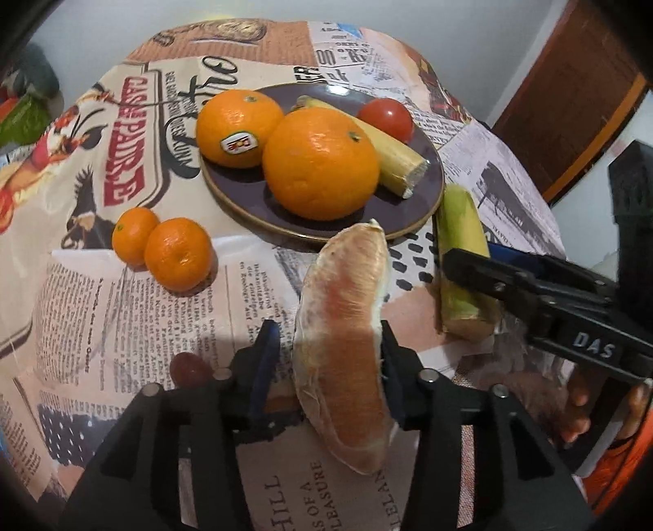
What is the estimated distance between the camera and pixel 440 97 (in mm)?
327

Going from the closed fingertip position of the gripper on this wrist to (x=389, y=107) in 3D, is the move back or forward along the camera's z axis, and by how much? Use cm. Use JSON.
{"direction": "forward", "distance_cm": 3.6}

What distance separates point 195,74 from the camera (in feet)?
0.768

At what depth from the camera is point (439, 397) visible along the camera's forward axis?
0.062 meters

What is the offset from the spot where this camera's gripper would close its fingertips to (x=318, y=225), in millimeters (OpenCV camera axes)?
(-5, -57, 12)

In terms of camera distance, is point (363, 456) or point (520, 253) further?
point (520, 253)

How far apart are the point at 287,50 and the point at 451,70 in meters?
1.519

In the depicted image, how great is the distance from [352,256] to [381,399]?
0.187ft

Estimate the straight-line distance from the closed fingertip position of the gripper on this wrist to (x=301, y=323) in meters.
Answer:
0.035

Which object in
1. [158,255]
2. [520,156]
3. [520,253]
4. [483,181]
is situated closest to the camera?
[158,255]

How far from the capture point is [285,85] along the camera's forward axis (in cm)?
20.3

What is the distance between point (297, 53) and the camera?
31.8cm

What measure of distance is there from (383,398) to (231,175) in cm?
15.2

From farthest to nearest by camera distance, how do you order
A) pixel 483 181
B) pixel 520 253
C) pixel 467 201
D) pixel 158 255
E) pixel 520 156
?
pixel 520 156 > pixel 483 181 > pixel 467 201 > pixel 520 253 > pixel 158 255

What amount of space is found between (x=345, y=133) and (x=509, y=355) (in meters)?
0.184

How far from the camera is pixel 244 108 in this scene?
0.123 m

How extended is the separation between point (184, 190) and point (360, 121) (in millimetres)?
135

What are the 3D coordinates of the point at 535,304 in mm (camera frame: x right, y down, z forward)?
(81, 16, 72)

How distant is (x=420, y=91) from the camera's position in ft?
1.006

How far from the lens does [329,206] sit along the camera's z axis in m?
0.123

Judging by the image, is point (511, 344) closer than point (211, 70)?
Yes

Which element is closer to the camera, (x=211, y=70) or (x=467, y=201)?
(x=467, y=201)

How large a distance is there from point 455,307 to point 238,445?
13.1 cm

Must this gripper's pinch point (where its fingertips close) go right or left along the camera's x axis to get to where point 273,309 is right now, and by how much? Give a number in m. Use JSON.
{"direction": "left", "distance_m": 0.027}

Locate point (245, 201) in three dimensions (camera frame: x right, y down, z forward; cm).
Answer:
(-4.7, -3.6, 13.8)

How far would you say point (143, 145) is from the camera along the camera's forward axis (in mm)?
156

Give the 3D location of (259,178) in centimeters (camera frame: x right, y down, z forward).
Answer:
(-4.6, -5.7, 15.8)
